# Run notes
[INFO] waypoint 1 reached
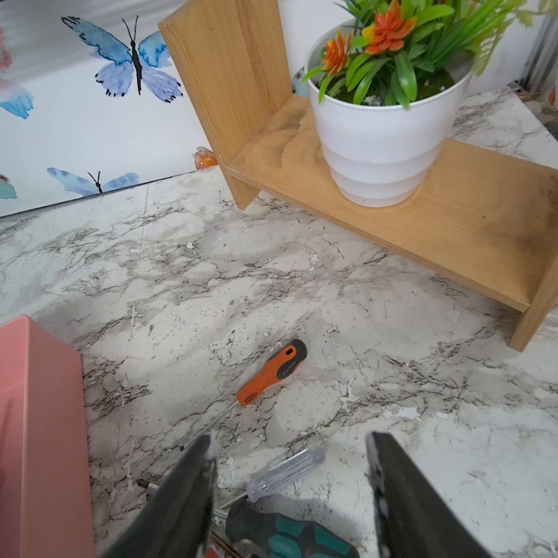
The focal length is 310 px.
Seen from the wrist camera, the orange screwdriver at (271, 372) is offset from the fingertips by 1.4 centimetres left.
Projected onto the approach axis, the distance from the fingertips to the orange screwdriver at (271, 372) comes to 17.5 centimetres.
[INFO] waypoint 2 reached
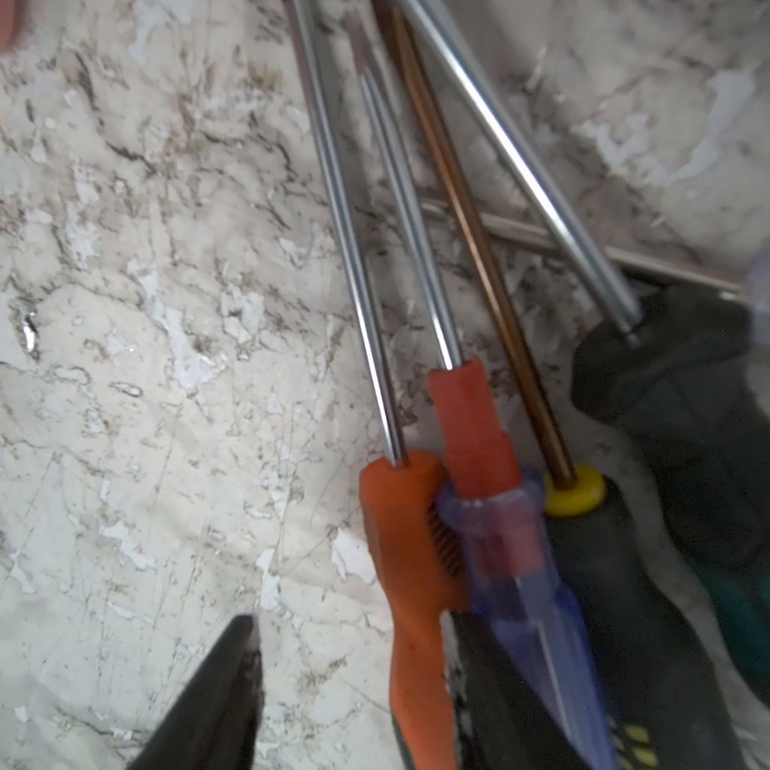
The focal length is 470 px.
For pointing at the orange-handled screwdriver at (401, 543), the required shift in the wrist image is up.
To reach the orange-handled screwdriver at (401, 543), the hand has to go right.
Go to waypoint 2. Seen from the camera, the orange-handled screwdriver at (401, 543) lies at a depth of 9.6 centimetres.
